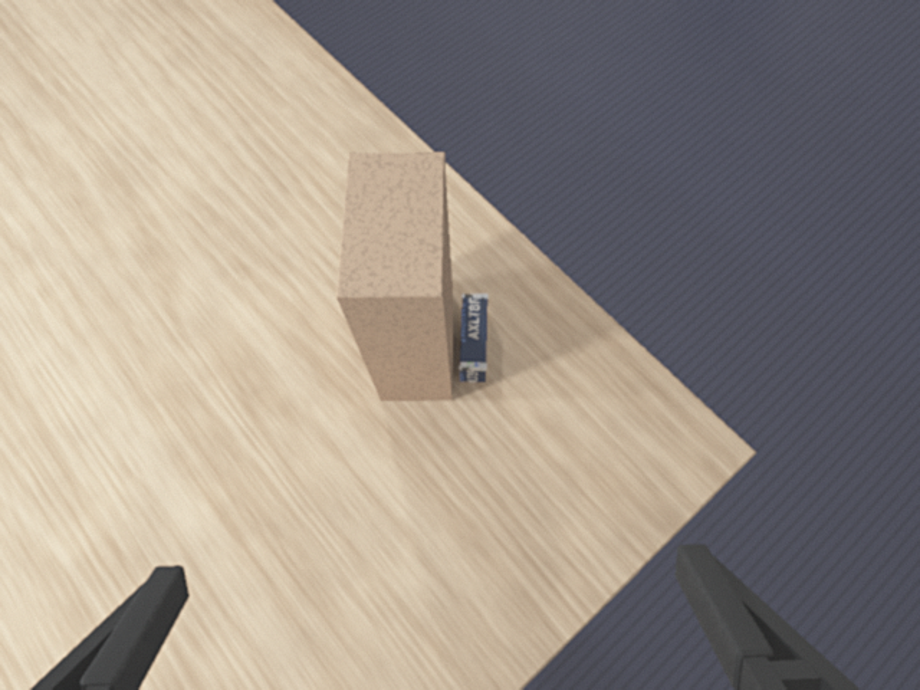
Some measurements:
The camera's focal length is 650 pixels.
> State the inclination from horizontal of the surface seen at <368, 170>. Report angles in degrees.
0°
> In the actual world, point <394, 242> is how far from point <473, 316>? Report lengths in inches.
7.4 in
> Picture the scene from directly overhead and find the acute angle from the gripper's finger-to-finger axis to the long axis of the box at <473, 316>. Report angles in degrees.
86°
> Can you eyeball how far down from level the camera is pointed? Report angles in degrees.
67°
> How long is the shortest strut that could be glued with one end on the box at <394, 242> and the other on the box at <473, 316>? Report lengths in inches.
0.3 in
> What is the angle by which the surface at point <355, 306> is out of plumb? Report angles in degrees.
0°
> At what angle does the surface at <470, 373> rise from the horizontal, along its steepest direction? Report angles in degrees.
88°
